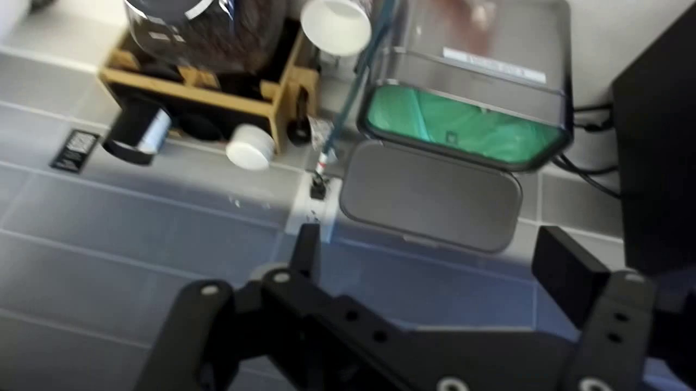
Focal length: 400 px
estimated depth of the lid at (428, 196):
51.2 centimetres
